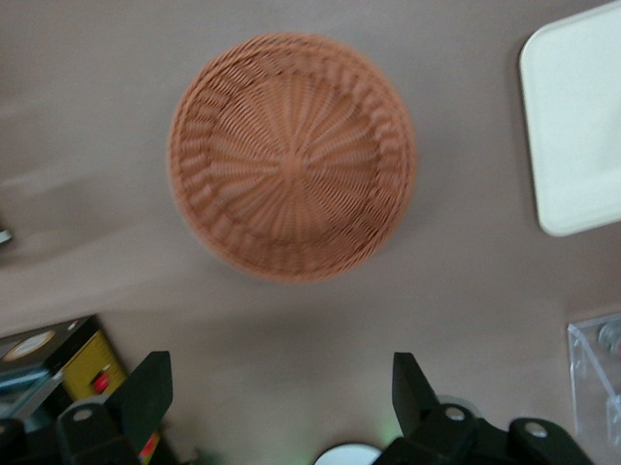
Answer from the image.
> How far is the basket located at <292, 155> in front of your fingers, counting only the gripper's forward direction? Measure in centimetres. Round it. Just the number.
34
